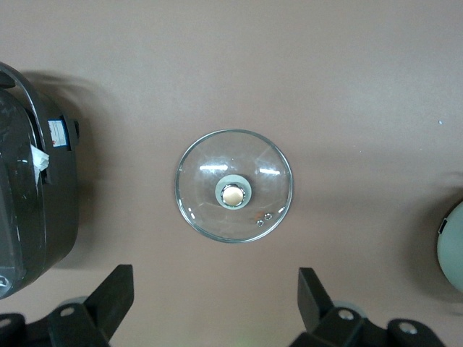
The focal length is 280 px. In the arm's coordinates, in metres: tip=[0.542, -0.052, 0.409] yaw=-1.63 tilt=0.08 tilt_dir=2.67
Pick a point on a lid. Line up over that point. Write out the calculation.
Lid: at (234, 180)
Spot straight below the gripper: (234, 176)
Offset right in the image ≈ -0.002 m
Offset up in the image ≈ -0.006 m
Image right, in the arm's axes = (cos(yaw), sin(yaw)) = (cos(-1.63), sin(-1.63)) = (-0.059, -0.998)
Image up, in the arm's axes = (-sin(yaw), cos(yaw)) = (0.998, -0.059)
Move = offset right · image right + offset up · image up = -0.002 · (-0.059, -0.998) + (-0.006) · (0.998, -0.059) = (-0.006, 0.002) m
Goal = tip + move = (0.542, -0.052) + (-0.006, 0.002) = (0.536, -0.050) m
Length of the move = √((-0.006)² + 0.002²) = 0.006 m
Lined up to begin with (within 0.02 m)? 0.006 < 0.02, so yes
